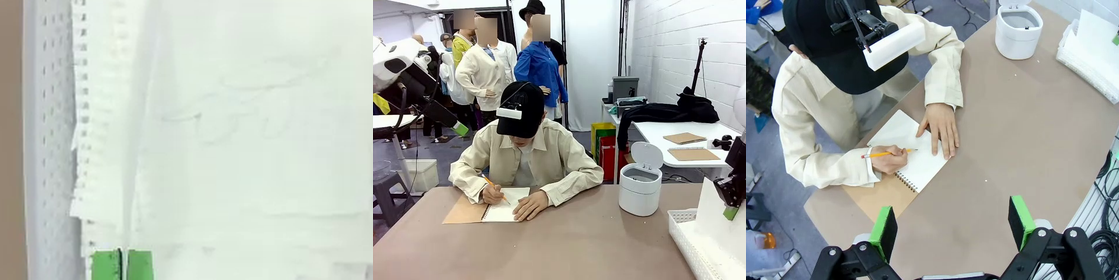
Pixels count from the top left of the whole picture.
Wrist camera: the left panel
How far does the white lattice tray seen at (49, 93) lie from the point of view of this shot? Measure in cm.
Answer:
about 26.2 centimetres
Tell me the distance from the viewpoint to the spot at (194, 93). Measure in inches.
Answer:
about 11.6 inches
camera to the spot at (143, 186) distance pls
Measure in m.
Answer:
about 0.312 metres
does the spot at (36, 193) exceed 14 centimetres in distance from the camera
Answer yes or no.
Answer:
yes
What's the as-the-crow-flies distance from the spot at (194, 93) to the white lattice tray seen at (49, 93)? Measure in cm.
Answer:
about 8.1 centimetres
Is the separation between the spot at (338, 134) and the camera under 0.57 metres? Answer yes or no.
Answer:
yes
